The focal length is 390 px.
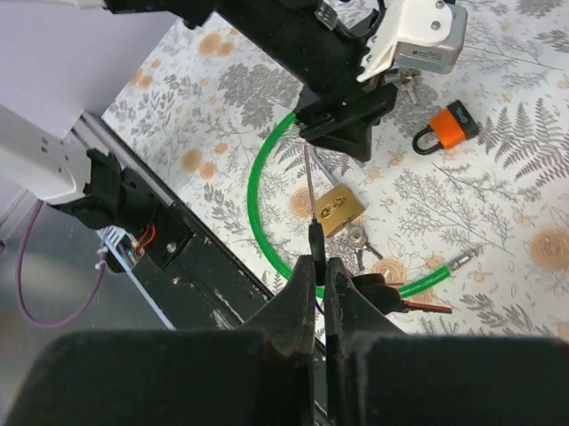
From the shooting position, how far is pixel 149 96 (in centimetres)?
71.2

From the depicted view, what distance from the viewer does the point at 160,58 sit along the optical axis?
731mm

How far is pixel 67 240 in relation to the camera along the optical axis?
69.8 centimetres

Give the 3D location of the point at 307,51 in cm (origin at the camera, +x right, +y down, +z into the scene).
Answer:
(1.7, -11.9, 28.5)

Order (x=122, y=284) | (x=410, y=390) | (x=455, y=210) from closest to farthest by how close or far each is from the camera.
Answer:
(x=410, y=390), (x=455, y=210), (x=122, y=284)

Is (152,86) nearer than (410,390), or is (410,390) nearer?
(410,390)

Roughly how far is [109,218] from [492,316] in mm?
475

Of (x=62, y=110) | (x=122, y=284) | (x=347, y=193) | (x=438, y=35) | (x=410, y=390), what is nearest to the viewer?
(x=410, y=390)

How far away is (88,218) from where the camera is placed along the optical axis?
1.687 ft

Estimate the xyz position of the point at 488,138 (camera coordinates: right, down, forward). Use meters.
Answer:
(0.234, -0.085, 0.418)

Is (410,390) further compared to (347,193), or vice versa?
(347,193)

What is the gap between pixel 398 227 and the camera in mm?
438

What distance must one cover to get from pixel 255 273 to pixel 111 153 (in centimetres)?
38.1

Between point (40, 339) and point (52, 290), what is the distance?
78mm

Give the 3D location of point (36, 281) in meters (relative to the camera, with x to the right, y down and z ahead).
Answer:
(-0.425, 0.119, 0.703)

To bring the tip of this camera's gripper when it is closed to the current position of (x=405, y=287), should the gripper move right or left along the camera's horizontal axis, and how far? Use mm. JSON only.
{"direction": "right", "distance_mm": 117}

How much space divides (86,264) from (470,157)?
60.1 cm

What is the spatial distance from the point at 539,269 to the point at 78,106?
81.6cm

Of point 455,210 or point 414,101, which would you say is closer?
point 455,210

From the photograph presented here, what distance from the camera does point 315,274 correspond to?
122mm

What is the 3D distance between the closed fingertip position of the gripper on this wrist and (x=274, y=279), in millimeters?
352

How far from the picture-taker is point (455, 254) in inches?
15.76

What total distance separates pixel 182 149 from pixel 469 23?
1.487 ft

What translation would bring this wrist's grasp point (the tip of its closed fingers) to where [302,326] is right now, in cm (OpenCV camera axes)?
(-1.1, 0.4, -6.6)

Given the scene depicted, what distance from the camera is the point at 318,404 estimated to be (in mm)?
87

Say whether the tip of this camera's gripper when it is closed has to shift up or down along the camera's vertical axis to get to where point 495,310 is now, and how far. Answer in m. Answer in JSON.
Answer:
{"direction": "down", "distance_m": 0.079}

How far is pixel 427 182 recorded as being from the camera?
43.7cm
